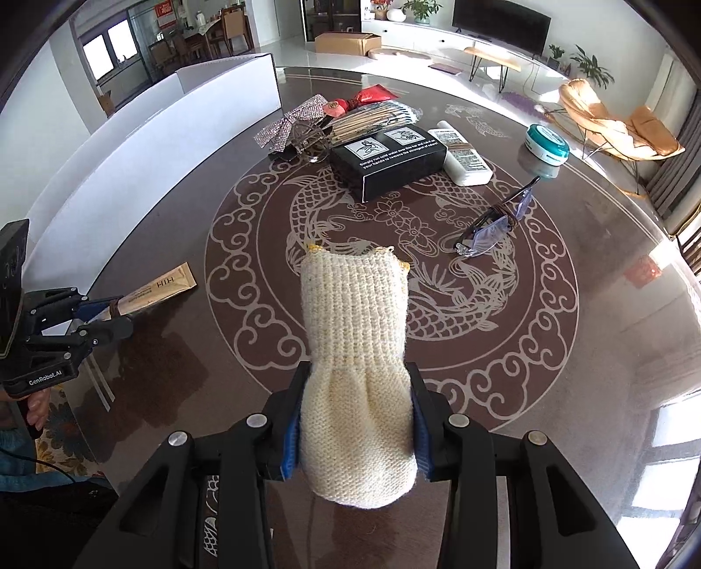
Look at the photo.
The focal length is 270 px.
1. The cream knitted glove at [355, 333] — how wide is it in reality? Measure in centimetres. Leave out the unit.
3.7
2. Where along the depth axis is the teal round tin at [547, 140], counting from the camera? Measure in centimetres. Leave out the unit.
25.8
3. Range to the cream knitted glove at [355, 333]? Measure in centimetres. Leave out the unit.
10.2
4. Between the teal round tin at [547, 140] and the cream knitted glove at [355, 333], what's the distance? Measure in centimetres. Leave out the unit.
39.5
